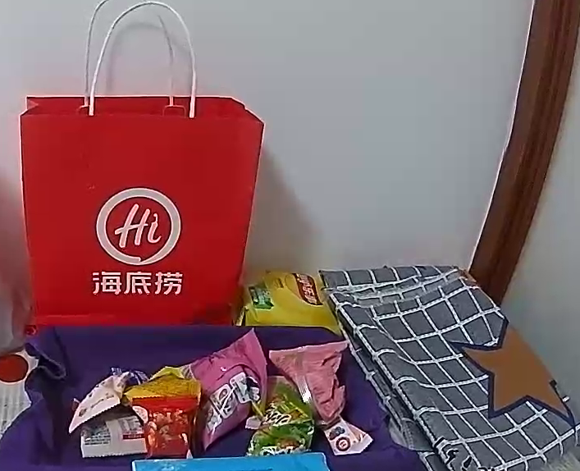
Along the viewing direction, how far away is the folded checked cloth near x=447, y=366? Give it in centimetres. A rough figure will do. Just the number. 59
Distance between the yellow snack bag near x=287, y=300 and the purple cloth tray near x=44, y=432 please
Give it in centimetres. A rough figure will do. Just the number. 34
I need the depth offset of the red paper bag near x=139, y=218 relative to the purple cloth tray near x=44, y=432, please. Give it in centimetres. A rough figure will do. Just the number. 12
Between the folded checked cloth near x=447, y=366 and the red paper bag near x=139, y=218, what's the distance? Give it in centimetres. A rough figure will do. Just the number. 40
depth from camera for the yellow snack bag near x=287, y=300
Give it in centimetres. A rough figure will do. Just the number. 62
Estimate the distance from the camera to pixel x=110, y=148. Give it in centimetres. A rough figure will do. Just the number. 44
